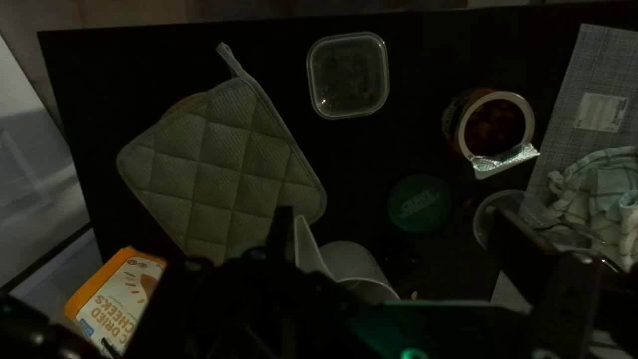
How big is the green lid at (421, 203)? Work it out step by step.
Physical size ≈ 8.6 cm
Edges: (387, 203), (450, 203)
Apparent size = 450 - 387 = 63 px
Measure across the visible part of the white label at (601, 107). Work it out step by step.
Physical size ≈ 4.5 cm
Edges: (598, 131), (603, 94)
Apparent size = √((603 - 598)² + (131 - 94)²) = 37 px
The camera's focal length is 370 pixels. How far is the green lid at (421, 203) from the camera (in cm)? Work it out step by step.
Depth = focal length × physical size / apparent size = 370 × 8.6 / 63 = 50.5 cm
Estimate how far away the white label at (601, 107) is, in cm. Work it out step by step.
Depth = focal length × physical size / apparent size = 370 × 4.5 / 37 = 45.0 cm
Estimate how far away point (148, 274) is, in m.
0.471
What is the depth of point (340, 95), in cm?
43.9
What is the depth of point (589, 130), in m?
0.472
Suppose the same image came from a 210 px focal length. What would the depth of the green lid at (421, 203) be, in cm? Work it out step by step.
Depth = focal length × physical size / apparent size = 210 × 8.6 / 63 = 28.7 cm
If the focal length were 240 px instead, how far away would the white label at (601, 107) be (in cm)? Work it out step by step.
Depth = focal length × physical size / apparent size = 240 × 4.5 / 37 = 29.2 cm
